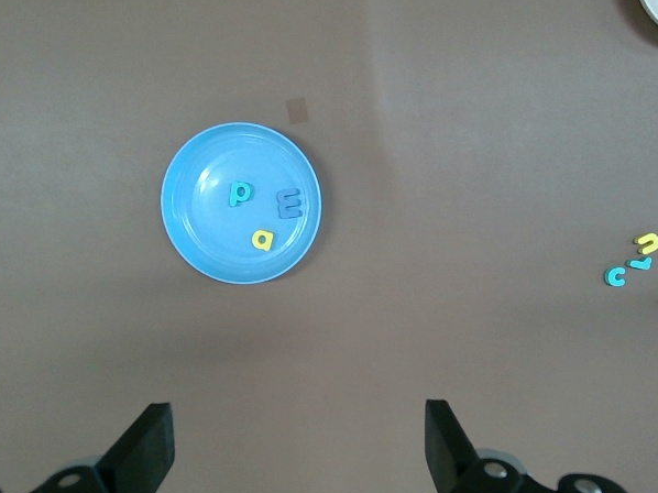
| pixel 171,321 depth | 57.2cm. |
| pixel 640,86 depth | 51.8cm. |
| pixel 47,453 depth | 60.3cm. |
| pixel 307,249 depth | 52.9cm. |
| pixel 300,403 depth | 58.3cm. |
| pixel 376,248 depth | 55.2cm. |
